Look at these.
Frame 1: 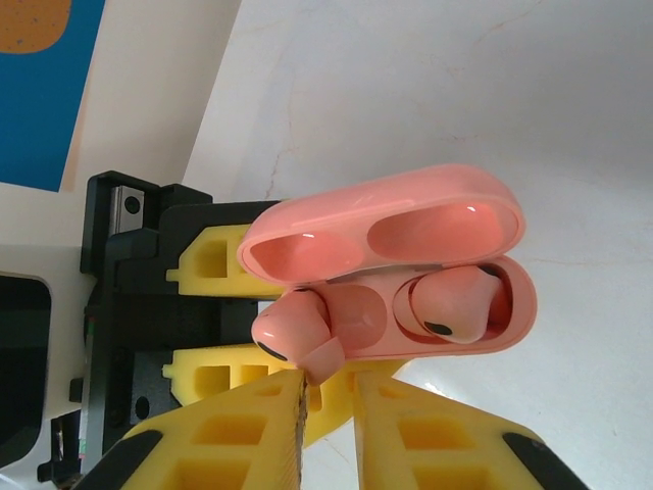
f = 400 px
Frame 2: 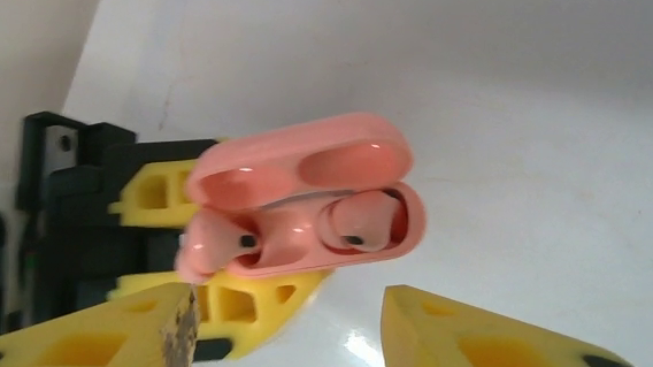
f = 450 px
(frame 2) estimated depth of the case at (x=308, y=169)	0.116 m.
